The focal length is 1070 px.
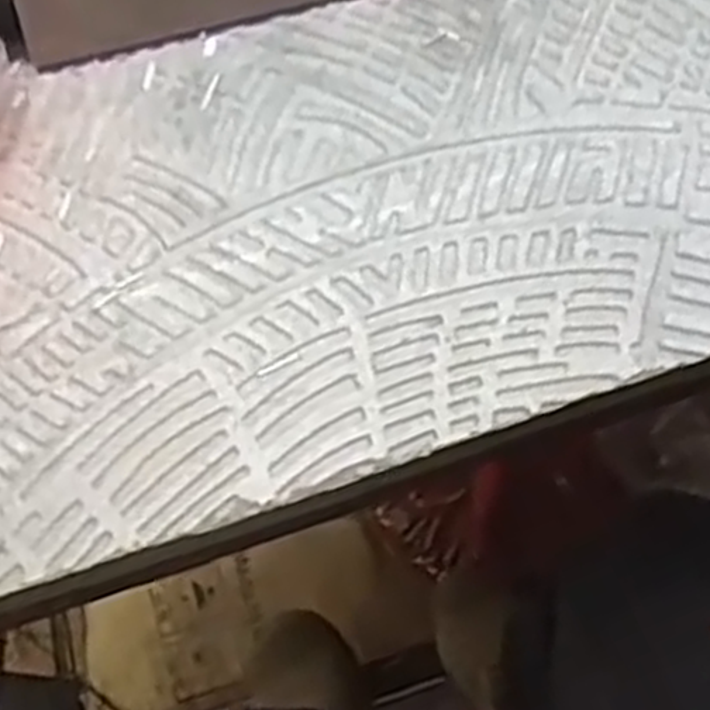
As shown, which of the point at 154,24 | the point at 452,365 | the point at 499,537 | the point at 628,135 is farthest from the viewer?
the point at 499,537

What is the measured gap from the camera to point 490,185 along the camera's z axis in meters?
0.341

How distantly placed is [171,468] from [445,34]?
0.178 meters

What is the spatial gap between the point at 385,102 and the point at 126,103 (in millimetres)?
89

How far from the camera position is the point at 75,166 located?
35.7 centimetres

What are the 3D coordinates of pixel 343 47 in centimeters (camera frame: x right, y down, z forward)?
(-0.4, -10.8, 37.2)

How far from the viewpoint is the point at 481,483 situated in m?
0.956

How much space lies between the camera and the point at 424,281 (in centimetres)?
32.9

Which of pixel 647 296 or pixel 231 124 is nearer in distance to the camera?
pixel 647 296

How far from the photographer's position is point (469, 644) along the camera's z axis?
864 millimetres

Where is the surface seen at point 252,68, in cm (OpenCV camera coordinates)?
(-3.5, -9.9, 37.0)

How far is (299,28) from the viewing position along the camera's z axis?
37.6 cm

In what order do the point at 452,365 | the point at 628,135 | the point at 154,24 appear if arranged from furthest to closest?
the point at 154,24, the point at 628,135, the point at 452,365

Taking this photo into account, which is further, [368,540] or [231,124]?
[368,540]

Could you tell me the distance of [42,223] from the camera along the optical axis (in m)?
0.348

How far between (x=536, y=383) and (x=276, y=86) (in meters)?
0.139

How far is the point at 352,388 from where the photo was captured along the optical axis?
31.5 centimetres

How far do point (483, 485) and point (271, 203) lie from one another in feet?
2.122

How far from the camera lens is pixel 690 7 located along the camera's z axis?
0.369 metres

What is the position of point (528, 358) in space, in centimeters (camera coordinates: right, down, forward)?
(5.1, 0.1, 31.4)

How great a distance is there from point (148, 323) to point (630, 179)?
15.8 centimetres

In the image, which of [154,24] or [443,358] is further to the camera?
[154,24]
